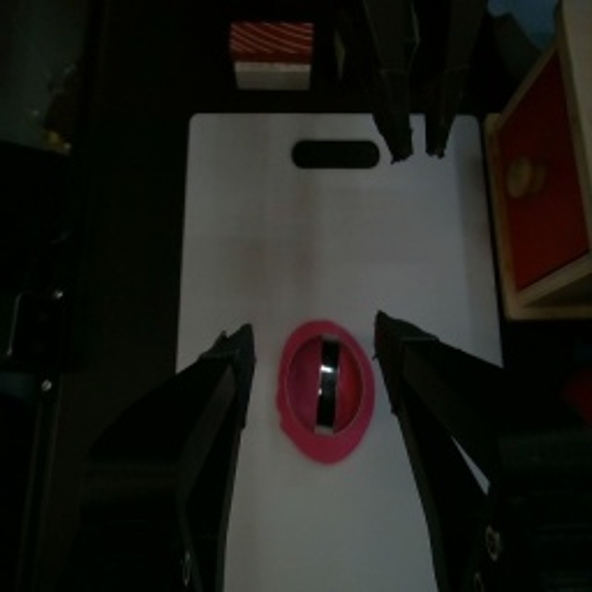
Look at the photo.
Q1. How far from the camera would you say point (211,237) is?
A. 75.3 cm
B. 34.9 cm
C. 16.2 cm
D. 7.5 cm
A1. B. 34.9 cm

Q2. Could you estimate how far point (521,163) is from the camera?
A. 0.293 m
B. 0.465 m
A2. A. 0.293 m

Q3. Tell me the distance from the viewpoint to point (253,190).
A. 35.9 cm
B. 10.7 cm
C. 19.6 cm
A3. A. 35.9 cm

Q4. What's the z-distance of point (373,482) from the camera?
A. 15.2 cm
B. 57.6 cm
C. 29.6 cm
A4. C. 29.6 cm

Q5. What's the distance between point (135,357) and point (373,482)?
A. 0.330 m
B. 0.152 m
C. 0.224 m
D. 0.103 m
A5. C. 0.224 m

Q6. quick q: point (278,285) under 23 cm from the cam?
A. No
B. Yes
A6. A. No

